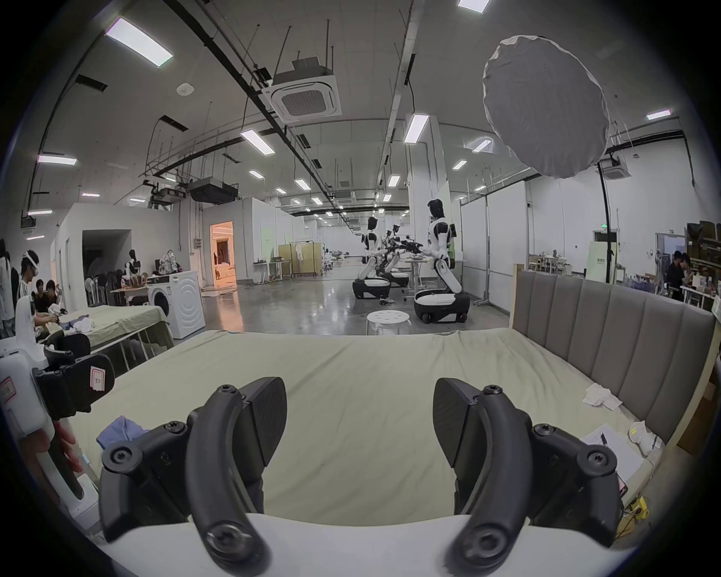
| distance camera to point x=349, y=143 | 6.48 meters. |
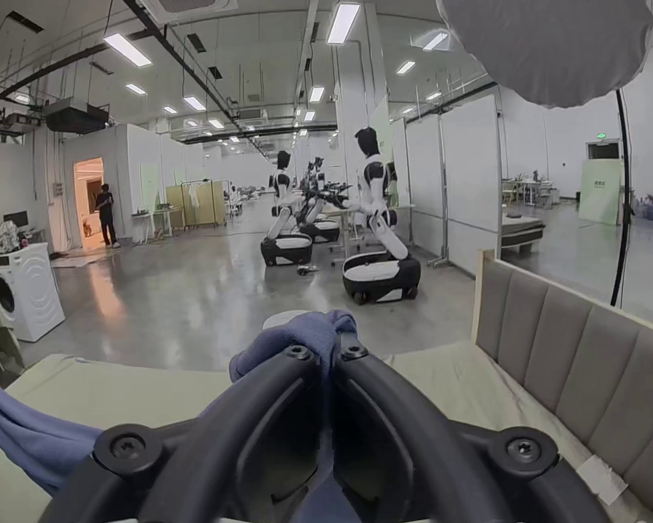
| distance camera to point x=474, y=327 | 1.04 meters. |
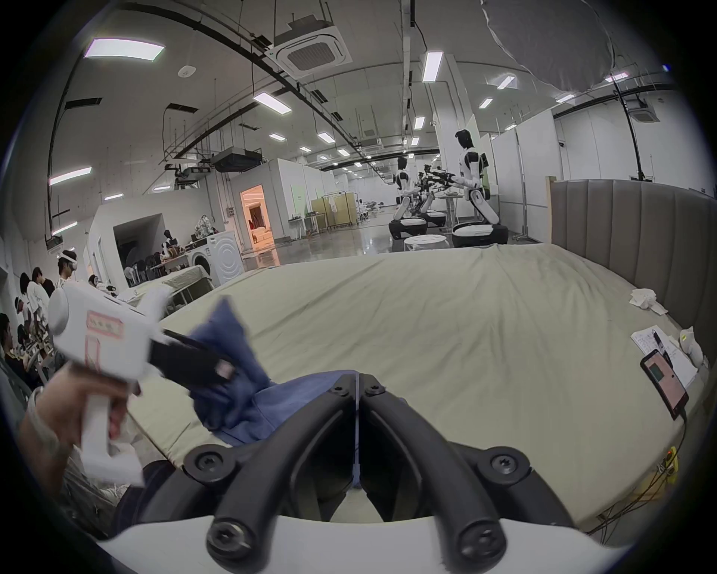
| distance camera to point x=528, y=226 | 2.49 meters. |
